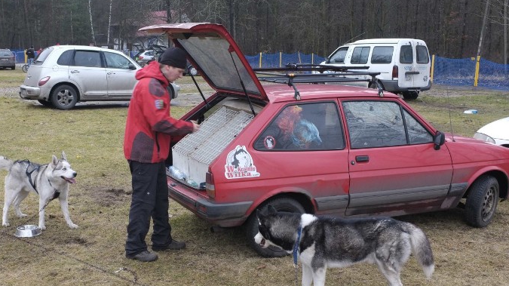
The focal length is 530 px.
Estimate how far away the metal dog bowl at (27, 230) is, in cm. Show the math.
Edges: (14, 234), (41, 232)
Real size: about 31.6 cm
Size in the image = sqrt((41 - 14)^2 + (234 - 232)^2) = 27 px
Distance from the camera = focal length * real size / size in the image = 530 * 31.6 / 27 = 620.3 cm
